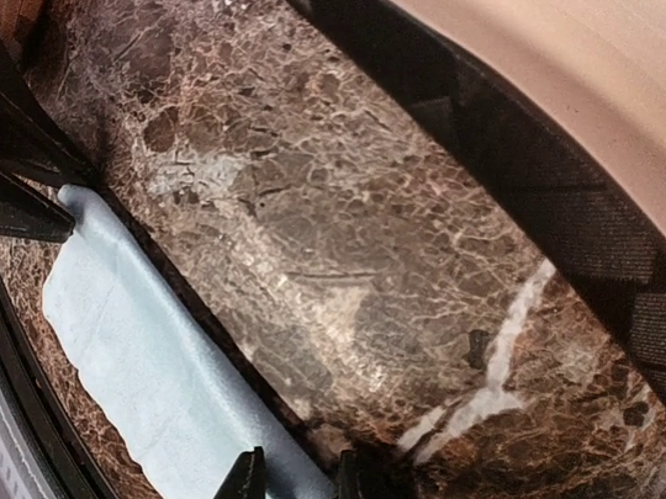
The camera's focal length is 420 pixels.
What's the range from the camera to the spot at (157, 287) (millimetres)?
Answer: About 120 millimetres.
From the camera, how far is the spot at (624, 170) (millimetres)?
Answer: About 70 millimetres.
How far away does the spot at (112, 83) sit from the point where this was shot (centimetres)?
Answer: About 14.3 centimetres.
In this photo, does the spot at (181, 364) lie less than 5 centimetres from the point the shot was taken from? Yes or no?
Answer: No.
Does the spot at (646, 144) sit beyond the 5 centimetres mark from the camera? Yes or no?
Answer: Yes.
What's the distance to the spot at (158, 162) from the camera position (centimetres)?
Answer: About 12.8 centimetres.
